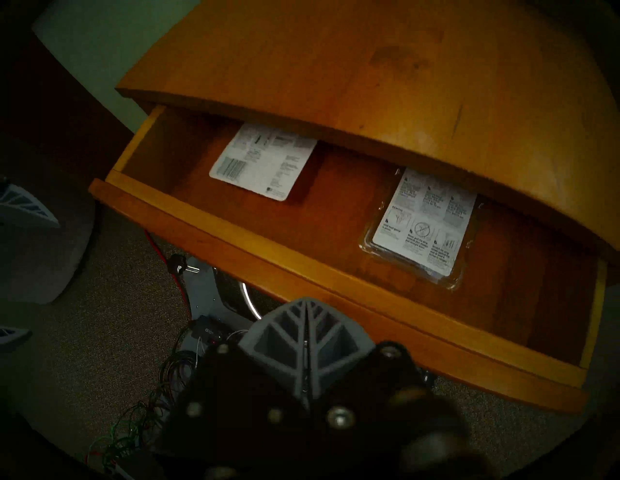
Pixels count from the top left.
**What is the true 3D distance from the blister pack at x=423, y=228 to the white card at x=265, y=161? Report lengths in m. Tell me briefly.**
That's roughly 0.168 metres.

**how far away is pixel x=120, y=167 from the camera in this shot
Report lengths in m. Tell me briefly.**
Maybe 0.211 metres.

**Can you measure pixel x=122, y=223 to pixel x=450, y=311? Report lengths in m. Tell me briefly.**
About 1.168 metres, straight-line.

**In this picture, how far from the camera is the blister pack at x=423, y=228? Report lengths in m. Tell me briefly.**
The camera is 0.194 metres from the blister pack at x=423, y=228.

**What distance is pixel x=122, y=223 from the camera at? Report lengths in m. Tell me briefly.**
0.920 metres from the camera.

**how far apart pixel x=199, y=455 and pixel x=124, y=437
Report lengths in m. Tell me briefly.**
They're about 0.840 metres apart.

**Quick one: depth of the white card at x=265, y=161? Report lengths in m. Tell me briefly.**
That's 0.245 metres.

**Range to pixel x=350, y=259? Report lengths in m. Tell me briefly.**
Roughly 0.226 metres.

